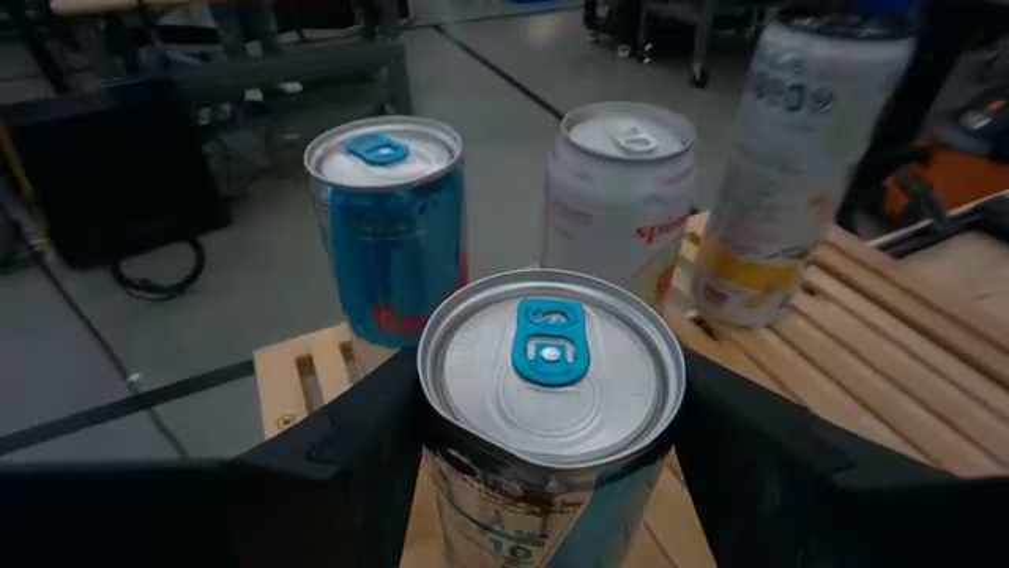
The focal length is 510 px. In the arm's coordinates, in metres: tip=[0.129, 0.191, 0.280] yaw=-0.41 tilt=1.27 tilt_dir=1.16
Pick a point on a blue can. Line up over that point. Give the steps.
Blue can: pixel (544, 426)
Going straight down, the gripper lands at: (554, 378)
Offset right in the picture ~ -0.004 m
Offset up in the picture ~ -0.023 m
Picture right, in the arm's axes = (cos(yaw), sin(yaw)) = (cos(-0.41), sin(-0.41)) = (0.917, -0.399)
Picture up, in the arm's axes = (-sin(yaw), cos(yaw)) = (0.399, 0.917)
Move = offset right * picture right + offset up * picture up = -0.004 * (0.917, -0.399) + (-0.023) * (0.399, 0.917) = (-0.013, -0.019) m
New position = tip + move = (0.129, 0.191) + (-0.013, -0.019) = (0.116, 0.172) m
Distance to move = sqrt((-0.013)**2 + (-0.019)**2) = 0.023 m
Lined up before moving (within 0.02 m)? 0.023 >= 0.02, so no
